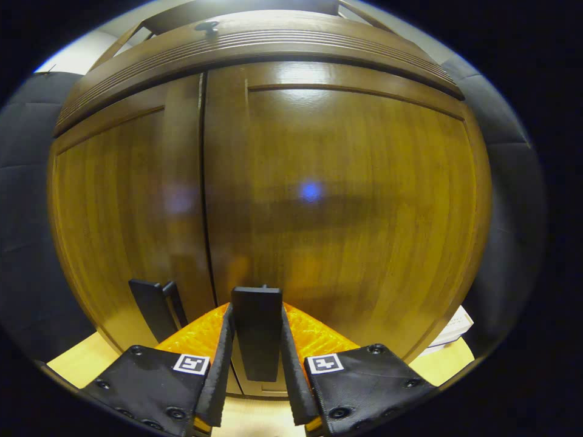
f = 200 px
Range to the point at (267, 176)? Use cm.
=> 11.8 centimeters
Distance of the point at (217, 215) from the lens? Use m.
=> 0.121 meters
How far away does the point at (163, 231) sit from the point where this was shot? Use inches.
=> 4.8 inches
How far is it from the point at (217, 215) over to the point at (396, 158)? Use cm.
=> 13.3 centimeters
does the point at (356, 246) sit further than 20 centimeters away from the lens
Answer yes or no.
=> No
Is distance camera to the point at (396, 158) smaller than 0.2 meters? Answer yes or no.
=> Yes
